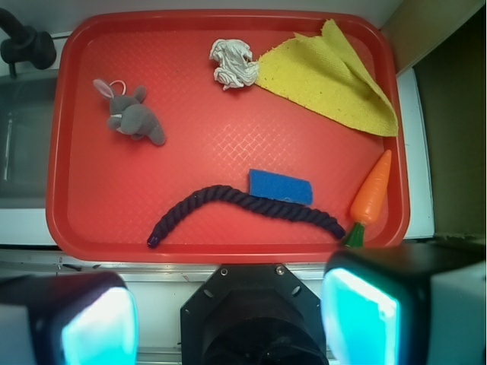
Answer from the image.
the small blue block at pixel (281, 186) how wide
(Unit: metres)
around 0.027 metres
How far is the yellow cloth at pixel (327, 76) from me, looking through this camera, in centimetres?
around 30.3 centimetres
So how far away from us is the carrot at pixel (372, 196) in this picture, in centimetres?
around 27.5 centimetres
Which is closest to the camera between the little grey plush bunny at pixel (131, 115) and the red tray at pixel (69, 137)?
the little grey plush bunny
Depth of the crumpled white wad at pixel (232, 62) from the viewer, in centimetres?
around 27.6 centimetres
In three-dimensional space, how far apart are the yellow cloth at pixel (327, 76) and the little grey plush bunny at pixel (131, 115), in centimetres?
around 23.5 centimetres
